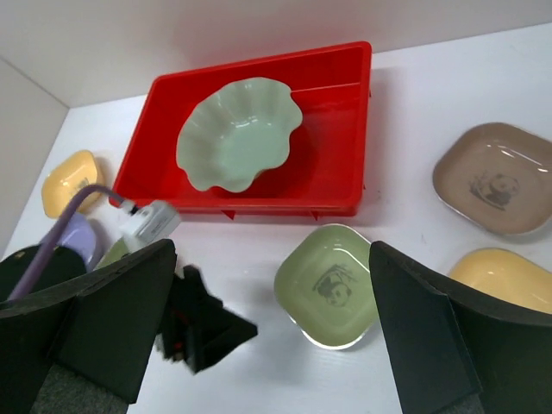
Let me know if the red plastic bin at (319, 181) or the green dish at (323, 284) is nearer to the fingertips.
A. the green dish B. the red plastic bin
A
